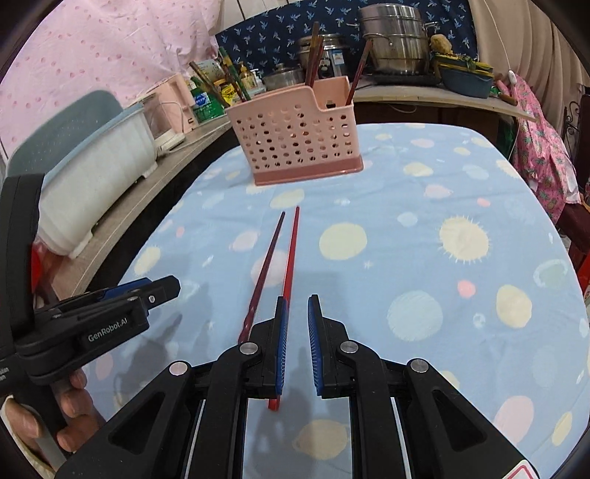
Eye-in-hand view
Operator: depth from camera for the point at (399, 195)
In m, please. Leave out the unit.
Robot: 0.268
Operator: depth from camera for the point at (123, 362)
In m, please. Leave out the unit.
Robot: 0.201
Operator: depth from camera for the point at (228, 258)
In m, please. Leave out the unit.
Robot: 0.276
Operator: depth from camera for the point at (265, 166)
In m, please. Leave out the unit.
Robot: 0.355
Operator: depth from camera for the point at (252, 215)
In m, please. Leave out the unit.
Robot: 0.322
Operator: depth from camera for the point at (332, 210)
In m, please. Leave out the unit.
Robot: 0.282
